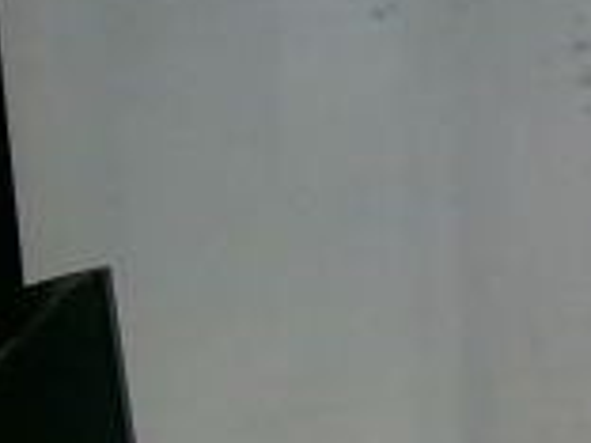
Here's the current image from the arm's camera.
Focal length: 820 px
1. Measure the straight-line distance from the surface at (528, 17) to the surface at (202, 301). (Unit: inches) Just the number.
5.4
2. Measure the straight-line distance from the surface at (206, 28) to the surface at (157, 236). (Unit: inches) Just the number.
2.7
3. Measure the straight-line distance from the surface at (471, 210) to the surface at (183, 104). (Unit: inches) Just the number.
3.9
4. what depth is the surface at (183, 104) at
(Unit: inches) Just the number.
10.7
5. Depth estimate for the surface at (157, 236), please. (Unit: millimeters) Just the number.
272
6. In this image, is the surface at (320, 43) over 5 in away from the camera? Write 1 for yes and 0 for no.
1
